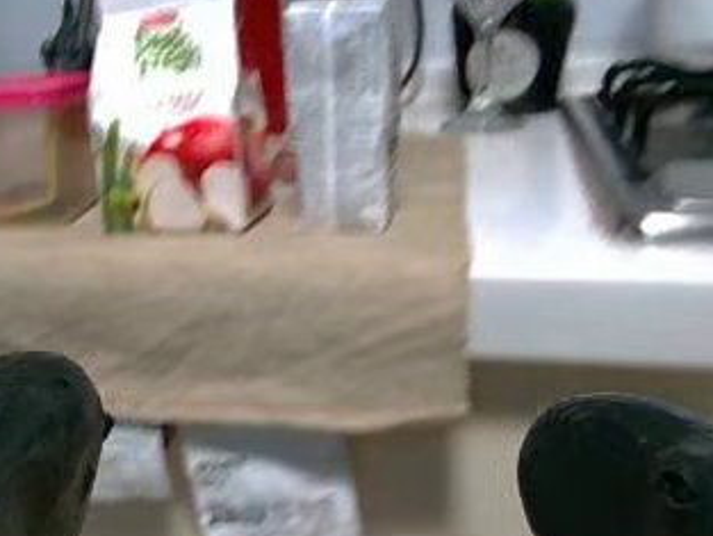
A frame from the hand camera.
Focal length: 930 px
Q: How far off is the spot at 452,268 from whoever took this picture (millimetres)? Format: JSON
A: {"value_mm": 365}
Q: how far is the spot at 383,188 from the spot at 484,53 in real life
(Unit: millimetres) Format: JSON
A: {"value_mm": 353}
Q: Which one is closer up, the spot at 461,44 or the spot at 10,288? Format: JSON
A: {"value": "spot at 10,288"}
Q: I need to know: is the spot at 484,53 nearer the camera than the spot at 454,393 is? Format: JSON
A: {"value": false}
